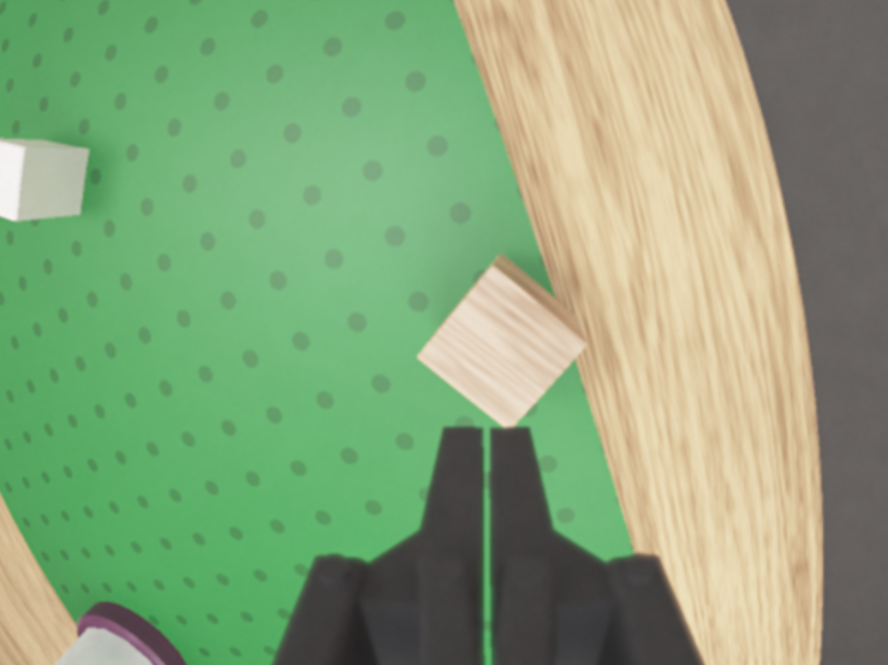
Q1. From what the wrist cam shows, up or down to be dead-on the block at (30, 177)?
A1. up

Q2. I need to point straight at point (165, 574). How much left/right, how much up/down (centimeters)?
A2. 19 to the left and 18 down

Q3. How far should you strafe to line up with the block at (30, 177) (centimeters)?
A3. 20 to the left

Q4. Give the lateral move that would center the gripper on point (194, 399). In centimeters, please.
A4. 14 to the left

